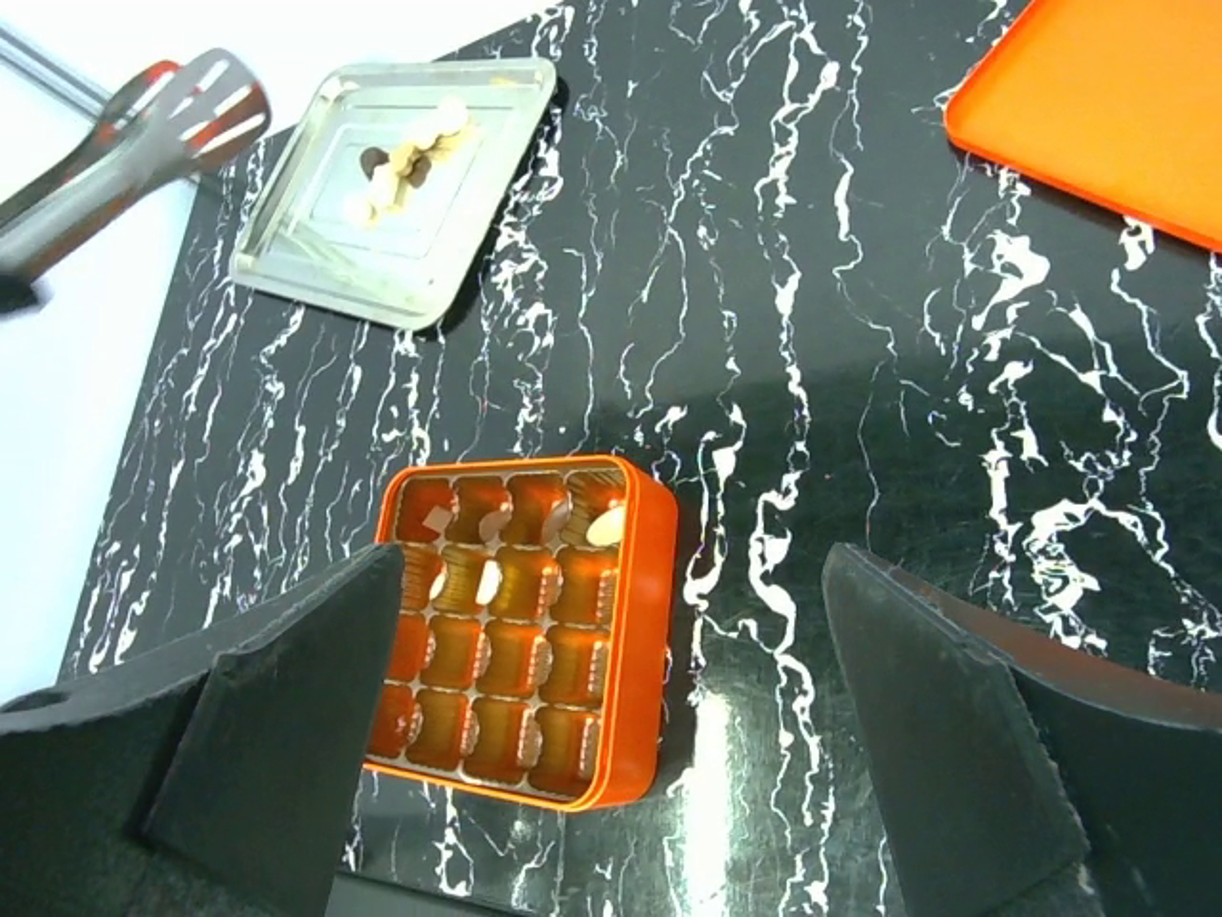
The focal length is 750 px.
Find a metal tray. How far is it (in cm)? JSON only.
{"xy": [392, 272], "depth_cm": 65.0}
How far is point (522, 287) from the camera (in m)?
0.568
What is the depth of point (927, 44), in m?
0.462
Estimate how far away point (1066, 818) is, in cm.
7.0
